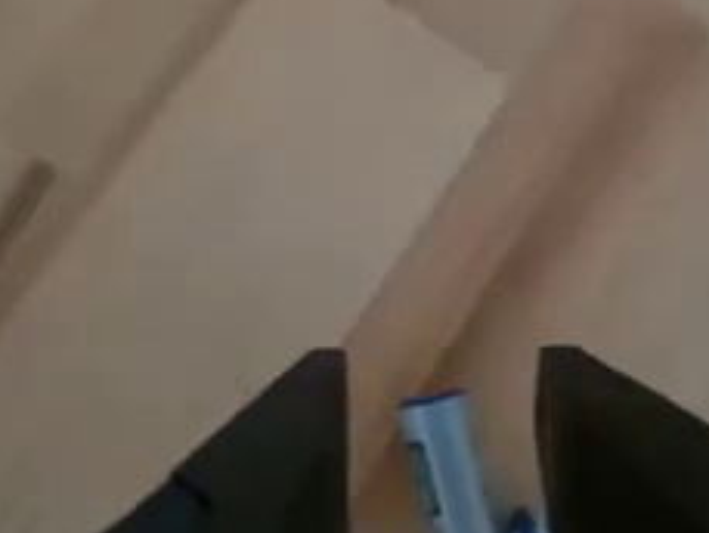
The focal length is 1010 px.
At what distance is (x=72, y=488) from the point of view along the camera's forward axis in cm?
14.4

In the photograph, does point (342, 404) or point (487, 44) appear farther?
point (487, 44)

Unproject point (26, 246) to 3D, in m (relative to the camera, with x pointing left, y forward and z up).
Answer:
(0.048, 0.146, 0.003)

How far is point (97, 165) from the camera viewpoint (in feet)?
0.49

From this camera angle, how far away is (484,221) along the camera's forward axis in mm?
151

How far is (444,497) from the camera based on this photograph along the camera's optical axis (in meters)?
0.14

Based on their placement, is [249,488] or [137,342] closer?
[249,488]

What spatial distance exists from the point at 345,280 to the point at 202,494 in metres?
0.08

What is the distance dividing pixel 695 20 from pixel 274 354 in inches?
3.30

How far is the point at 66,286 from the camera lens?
0.480 feet

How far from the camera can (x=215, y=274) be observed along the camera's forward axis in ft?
0.49

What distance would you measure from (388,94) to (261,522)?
95 mm

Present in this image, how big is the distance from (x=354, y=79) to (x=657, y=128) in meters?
0.05

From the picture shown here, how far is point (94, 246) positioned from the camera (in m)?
0.15

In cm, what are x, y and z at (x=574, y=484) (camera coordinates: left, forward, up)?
(-2.0, 9.2, -2.0)

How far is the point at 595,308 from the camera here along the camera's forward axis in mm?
152

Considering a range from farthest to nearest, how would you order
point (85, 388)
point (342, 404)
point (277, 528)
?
point (85, 388)
point (342, 404)
point (277, 528)

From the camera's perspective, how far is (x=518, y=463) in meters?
0.15

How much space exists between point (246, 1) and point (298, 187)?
30mm

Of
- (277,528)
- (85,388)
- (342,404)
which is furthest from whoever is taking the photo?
(85,388)

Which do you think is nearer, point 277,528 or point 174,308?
point 277,528

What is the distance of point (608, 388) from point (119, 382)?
7.7cm

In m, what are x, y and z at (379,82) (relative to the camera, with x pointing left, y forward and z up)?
(-0.004, 0.152, 0.028)
